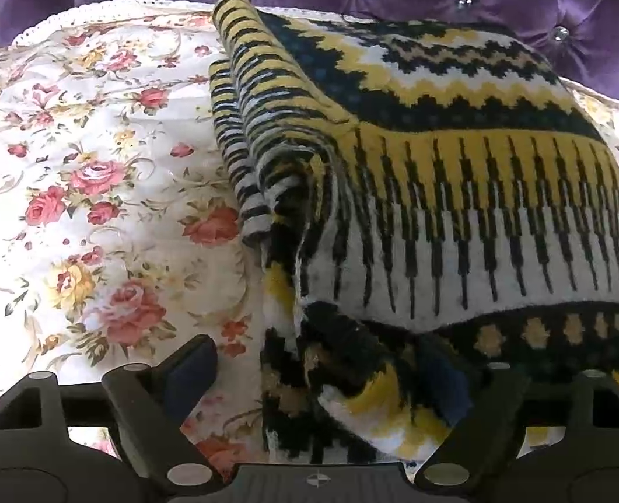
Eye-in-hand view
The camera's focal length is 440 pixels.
Give the depth of the spot at pixel (538, 107) relative to the camera. (Unit: inches) Format: JSON
Answer:
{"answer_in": 7.0}
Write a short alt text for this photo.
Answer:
A robot gripper faces a folded patterned knit lying on a floral cover.
which of the floral cover at (30, 184) and the spot at pixel (540, 372) does the camera see from farther away
Format: JSON
Answer:
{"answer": "floral cover at (30, 184)"}
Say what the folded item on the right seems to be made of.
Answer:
Knitted yarn or wool
How far from the camera would you say the folded sweater at (462, 184) is? (Unit: inches) Format: JSON
Answer:
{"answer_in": 6.2}
Estimate the camera's range to the spot at pixel (328, 169). (Unit: inches) Format: JSON
Answer:
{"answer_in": 5.4}
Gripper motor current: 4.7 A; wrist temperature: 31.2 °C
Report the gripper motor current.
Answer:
The gripper motor current is 4.7 A.
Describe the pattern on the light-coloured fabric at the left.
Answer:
It has a print of pink, red and yellow flowers with green leaves.
